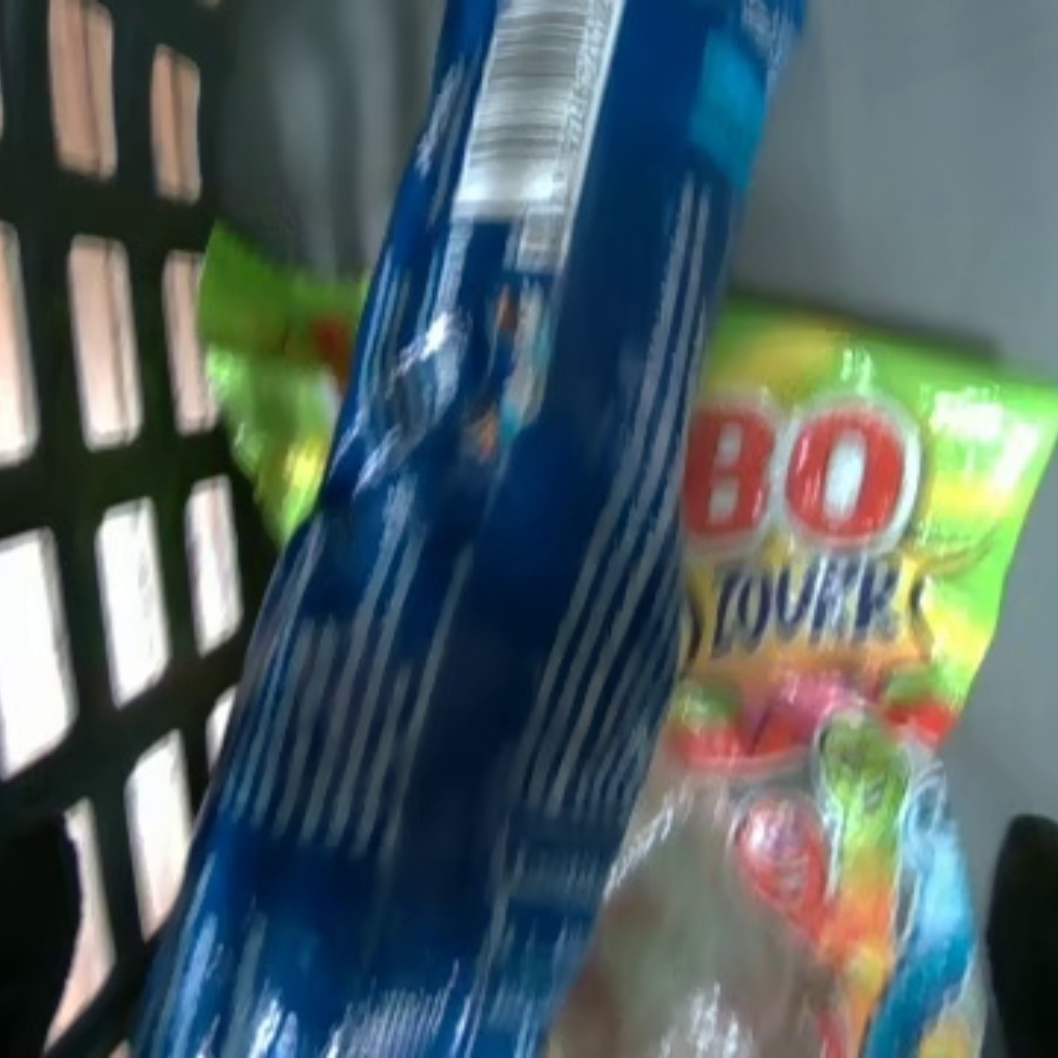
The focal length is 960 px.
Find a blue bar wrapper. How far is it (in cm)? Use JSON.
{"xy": [465, 642], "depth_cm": 11.4}
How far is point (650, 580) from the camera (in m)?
0.13
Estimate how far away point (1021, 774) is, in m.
0.18
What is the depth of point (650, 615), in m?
0.13
